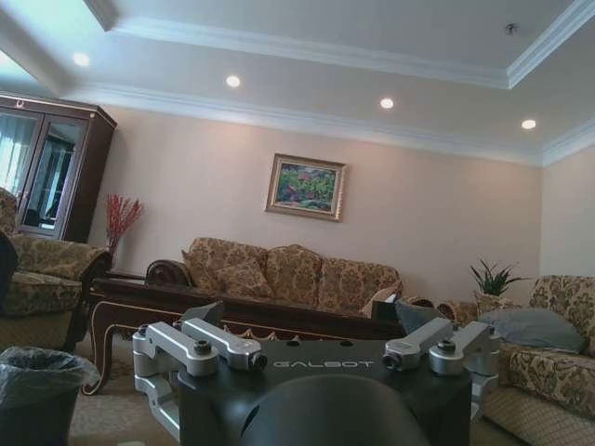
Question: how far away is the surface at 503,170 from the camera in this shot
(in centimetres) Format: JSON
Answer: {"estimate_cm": 392.8}

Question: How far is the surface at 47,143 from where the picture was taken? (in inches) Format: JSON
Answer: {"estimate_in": 138.0}

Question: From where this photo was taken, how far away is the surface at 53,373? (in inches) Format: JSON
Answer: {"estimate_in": 40.3}

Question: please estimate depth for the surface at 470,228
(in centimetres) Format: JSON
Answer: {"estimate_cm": 380.2}

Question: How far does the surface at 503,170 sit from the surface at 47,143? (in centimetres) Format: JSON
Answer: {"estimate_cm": 470.7}

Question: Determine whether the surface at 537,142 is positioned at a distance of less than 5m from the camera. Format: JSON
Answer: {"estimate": true}

